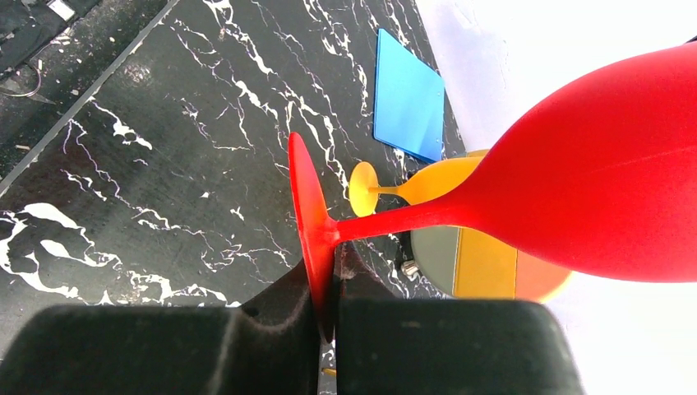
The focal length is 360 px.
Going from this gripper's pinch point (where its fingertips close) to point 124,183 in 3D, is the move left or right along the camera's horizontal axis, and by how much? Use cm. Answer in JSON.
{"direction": "left", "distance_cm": 13.5}

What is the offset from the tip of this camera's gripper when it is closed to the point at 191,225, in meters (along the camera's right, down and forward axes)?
(-0.109, 0.000, 0.116)

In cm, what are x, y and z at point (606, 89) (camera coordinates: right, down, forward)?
(7.7, -3.3, 10.6)

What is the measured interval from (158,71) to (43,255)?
0.13m

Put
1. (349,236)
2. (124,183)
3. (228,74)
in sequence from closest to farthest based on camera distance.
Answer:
(349,236) → (124,183) → (228,74)

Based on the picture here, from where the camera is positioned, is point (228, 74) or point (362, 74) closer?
point (228, 74)

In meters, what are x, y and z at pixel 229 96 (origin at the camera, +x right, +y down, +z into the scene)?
(-0.098, -0.086, 0.292)

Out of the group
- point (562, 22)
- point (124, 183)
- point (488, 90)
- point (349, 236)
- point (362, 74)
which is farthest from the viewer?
point (488, 90)

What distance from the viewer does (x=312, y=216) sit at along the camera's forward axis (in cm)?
10.7

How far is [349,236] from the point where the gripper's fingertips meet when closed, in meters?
0.03

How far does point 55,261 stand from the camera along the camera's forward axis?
0.20m

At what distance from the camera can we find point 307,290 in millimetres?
88

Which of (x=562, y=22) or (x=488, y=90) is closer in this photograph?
(x=562, y=22)

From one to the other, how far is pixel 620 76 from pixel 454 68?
690 mm

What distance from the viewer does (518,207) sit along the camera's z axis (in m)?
0.11

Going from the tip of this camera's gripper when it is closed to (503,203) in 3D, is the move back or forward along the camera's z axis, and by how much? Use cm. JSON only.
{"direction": "back", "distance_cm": 3.3}

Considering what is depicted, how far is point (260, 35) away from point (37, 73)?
17.5 cm

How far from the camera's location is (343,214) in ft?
1.43

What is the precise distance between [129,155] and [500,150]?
220 mm

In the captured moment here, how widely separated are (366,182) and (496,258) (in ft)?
0.68

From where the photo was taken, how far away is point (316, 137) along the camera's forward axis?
38.8cm

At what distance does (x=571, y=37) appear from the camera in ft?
2.01

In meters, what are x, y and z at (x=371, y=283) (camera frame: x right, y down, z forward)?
(0.006, 0.021, 0.091)

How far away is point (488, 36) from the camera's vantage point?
658mm

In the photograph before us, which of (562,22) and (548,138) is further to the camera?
(562,22)

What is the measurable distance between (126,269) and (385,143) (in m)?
0.38

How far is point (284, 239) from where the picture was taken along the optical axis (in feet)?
1.15
